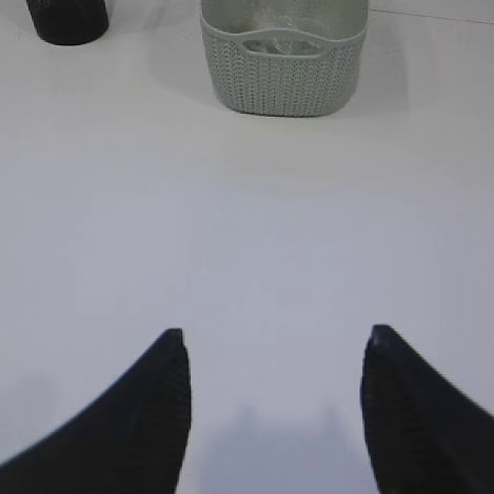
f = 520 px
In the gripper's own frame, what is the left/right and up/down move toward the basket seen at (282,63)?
0.015 m right and 0.021 m up

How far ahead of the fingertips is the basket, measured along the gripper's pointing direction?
~0.366 m

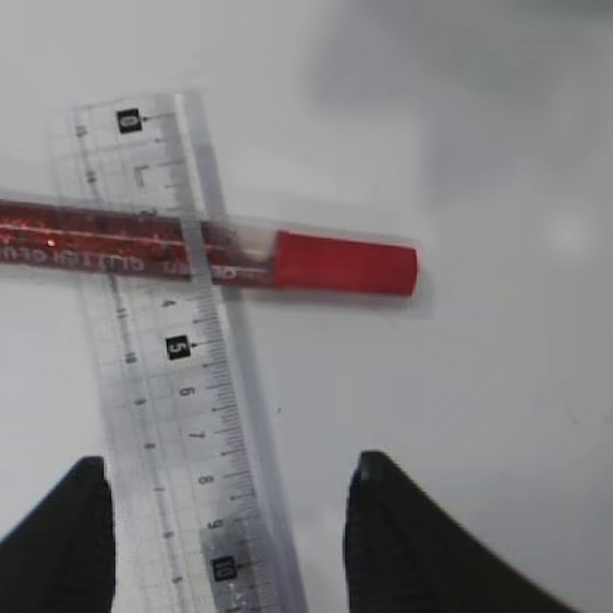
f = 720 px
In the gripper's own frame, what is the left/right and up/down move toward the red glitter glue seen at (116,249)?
0.023 m left and 0.022 m up

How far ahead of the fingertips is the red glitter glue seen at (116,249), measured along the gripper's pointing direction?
~0.053 m

